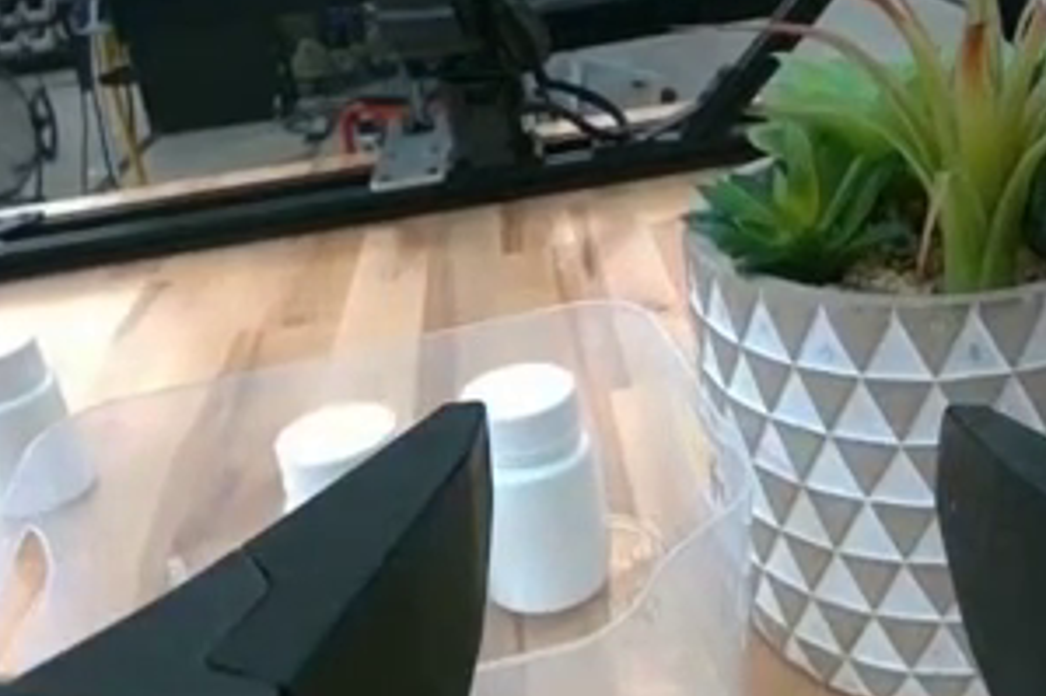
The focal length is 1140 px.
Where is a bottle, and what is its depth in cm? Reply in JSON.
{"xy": [547, 529], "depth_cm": 36.3}
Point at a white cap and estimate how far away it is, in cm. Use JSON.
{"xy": [523, 389], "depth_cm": 35.7}
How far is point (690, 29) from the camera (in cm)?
105.5
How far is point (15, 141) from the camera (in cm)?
345.2
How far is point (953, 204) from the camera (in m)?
0.276
